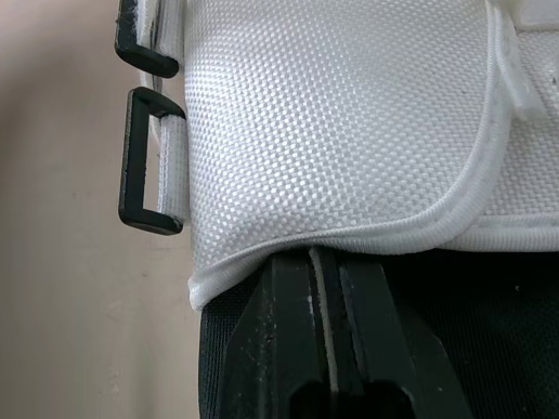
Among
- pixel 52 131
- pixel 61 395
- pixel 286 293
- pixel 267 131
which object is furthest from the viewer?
pixel 52 131

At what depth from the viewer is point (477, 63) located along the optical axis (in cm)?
9.3

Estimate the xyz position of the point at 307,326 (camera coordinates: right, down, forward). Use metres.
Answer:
(0.004, 0.017, 0.061)

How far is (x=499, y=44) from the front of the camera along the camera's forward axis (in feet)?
0.313

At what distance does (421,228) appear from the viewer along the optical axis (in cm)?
7.3

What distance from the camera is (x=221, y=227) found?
84 millimetres

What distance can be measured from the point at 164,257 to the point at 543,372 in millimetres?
111

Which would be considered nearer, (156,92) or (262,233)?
(262,233)

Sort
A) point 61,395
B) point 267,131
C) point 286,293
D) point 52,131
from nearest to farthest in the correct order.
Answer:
point 286,293 → point 267,131 → point 61,395 → point 52,131

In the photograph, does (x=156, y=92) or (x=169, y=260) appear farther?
(x=169, y=260)

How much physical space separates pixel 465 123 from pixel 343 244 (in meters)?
0.036

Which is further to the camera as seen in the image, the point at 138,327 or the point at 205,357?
the point at 138,327

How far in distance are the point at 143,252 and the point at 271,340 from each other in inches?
3.92

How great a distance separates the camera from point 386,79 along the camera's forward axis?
8.9 cm

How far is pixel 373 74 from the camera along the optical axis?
9.0 cm

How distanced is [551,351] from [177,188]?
3.33 inches

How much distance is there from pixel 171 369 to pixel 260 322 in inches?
2.73

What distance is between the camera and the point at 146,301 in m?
0.137

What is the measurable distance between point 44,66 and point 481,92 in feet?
0.802

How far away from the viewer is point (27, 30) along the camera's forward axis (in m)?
0.283

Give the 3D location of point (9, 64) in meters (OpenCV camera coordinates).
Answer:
(-0.167, -0.090, 0.263)

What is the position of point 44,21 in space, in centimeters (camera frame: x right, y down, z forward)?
(-15.6, -12.5, 28.3)

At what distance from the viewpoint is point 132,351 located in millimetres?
128
